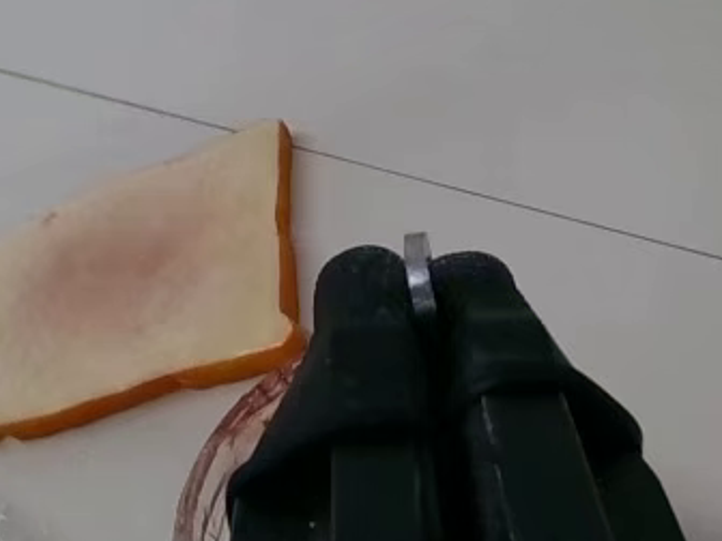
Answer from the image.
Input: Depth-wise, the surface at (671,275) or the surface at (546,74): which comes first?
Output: From the camera's viewpoint, the closer of the surface at (671,275) and the surface at (546,74) is the surface at (671,275).
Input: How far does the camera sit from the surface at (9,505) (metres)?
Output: The surface at (9,505) sits 0.252 metres from the camera.
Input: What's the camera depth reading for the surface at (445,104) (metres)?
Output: The surface at (445,104) appears at a camera distance of 0.303 metres.
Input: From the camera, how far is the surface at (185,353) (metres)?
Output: The surface at (185,353) is at a depth of 0.256 metres.
